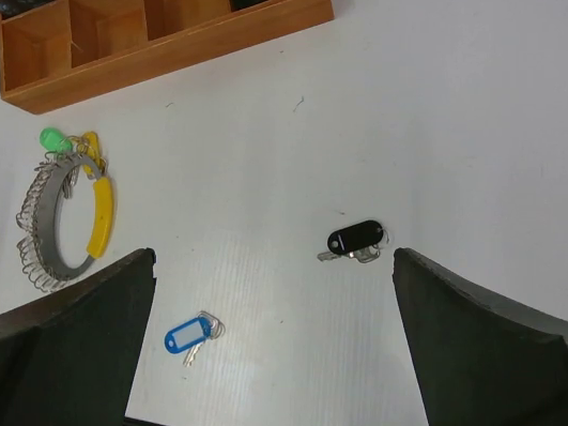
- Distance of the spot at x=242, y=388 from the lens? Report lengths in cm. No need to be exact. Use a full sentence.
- The camera is separated from the spot at x=242, y=388 by 37 cm.
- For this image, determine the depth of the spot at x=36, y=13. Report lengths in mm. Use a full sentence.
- From the viewpoint of this photo, the spot at x=36, y=13 is 426 mm away.
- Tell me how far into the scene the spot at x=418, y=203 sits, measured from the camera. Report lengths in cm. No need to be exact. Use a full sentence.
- The depth of the spot at x=418, y=203 is 35 cm.
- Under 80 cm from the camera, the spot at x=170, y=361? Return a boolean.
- true
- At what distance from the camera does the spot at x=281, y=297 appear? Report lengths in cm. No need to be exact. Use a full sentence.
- The distance from the camera to the spot at x=281, y=297 is 37 cm.
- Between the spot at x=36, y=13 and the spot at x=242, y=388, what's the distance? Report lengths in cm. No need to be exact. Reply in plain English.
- Straight-line distance, the spot at x=36, y=13 to the spot at x=242, y=388: 43 cm.
